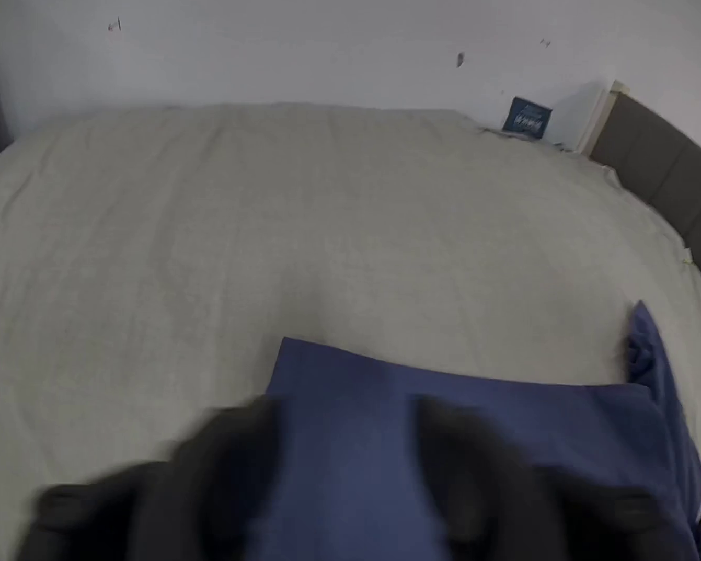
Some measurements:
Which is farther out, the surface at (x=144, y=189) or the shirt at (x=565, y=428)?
The surface at (x=144, y=189).
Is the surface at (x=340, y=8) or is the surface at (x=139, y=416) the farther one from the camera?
The surface at (x=340, y=8).
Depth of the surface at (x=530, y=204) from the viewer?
About 0.436 m.
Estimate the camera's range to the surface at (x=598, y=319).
About 0.289 m.
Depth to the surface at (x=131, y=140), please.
About 0.425 m.
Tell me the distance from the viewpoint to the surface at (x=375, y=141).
About 0.501 m.
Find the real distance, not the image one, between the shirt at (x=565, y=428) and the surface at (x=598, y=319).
About 0.211 m.
